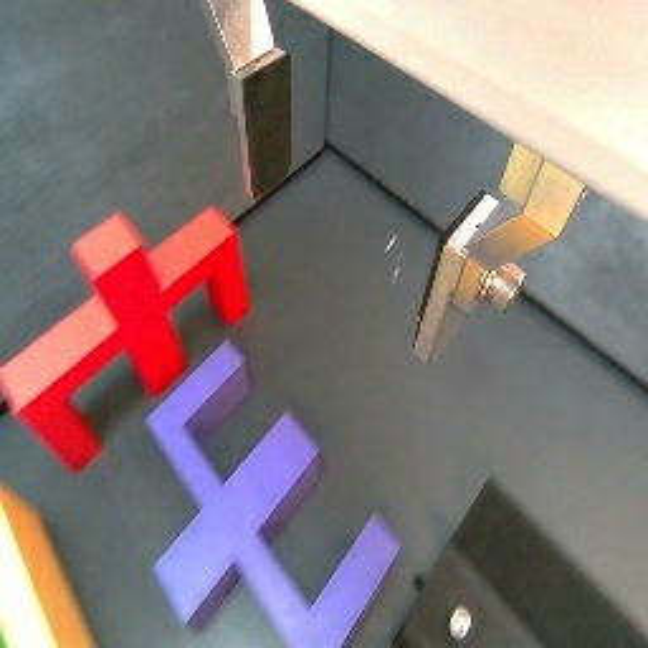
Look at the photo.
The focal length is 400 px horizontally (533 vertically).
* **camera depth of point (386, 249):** 36.8 centimetres
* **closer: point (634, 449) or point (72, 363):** point (72, 363)
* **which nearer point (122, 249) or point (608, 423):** point (122, 249)
